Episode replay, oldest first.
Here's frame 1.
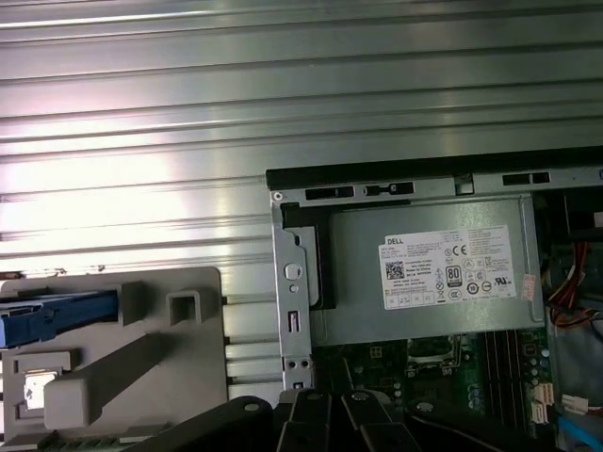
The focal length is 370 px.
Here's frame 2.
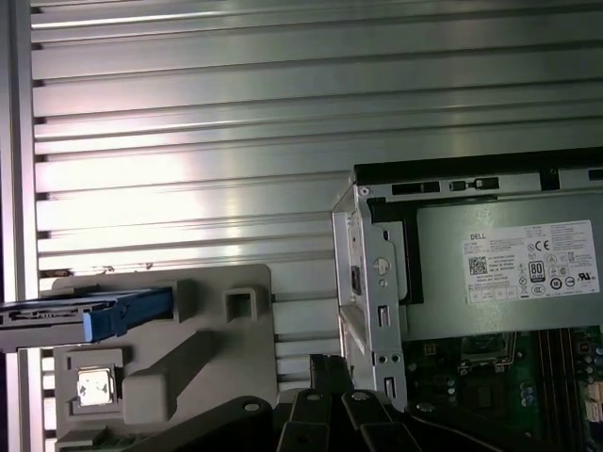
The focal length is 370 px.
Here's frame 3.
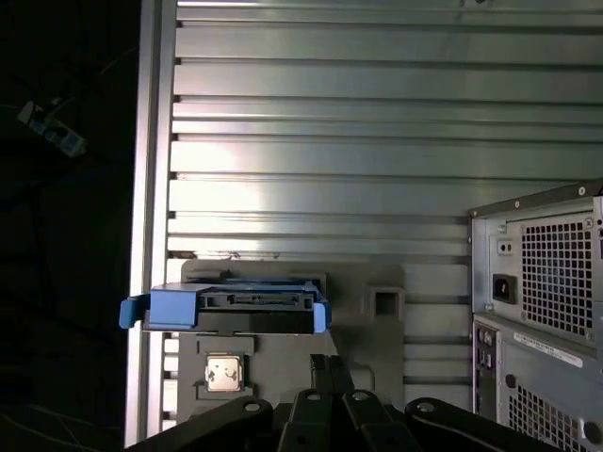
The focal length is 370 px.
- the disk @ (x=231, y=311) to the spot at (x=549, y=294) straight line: 228 mm
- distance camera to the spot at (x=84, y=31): 1239 mm
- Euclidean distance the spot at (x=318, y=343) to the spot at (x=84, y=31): 1395 mm
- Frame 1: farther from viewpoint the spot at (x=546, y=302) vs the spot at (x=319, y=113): the spot at (x=319, y=113)
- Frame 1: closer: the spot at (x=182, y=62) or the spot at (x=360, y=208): the spot at (x=360, y=208)
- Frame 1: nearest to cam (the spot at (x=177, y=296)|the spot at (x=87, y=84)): the spot at (x=177, y=296)
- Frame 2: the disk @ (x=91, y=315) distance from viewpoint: 209 mm
